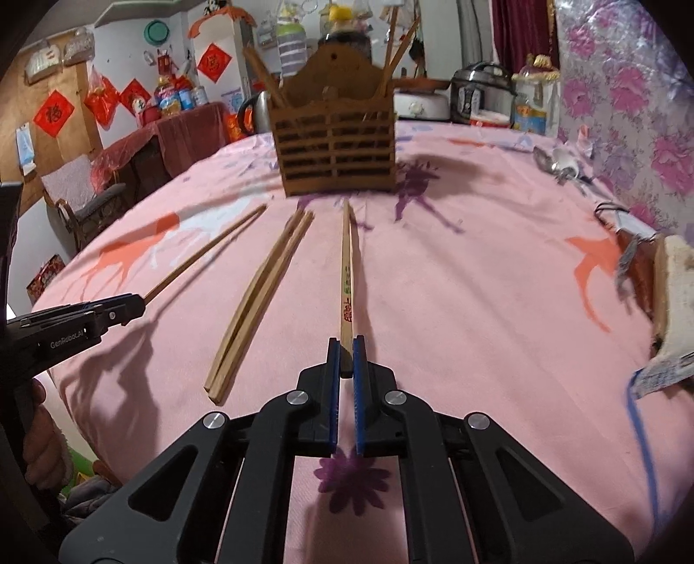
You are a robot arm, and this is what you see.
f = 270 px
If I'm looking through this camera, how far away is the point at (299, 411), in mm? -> approximately 71 mm
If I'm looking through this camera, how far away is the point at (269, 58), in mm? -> approximately 1871 mm
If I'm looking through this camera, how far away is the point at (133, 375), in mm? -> approximately 136 mm
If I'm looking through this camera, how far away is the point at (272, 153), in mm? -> approximately 531 mm
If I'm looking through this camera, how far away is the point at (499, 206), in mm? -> approximately 250 mm
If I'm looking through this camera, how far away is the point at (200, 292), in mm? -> approximately 200 mm
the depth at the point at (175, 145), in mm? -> approximately 1353 mm
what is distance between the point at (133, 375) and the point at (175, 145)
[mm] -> approximately 1837 mm
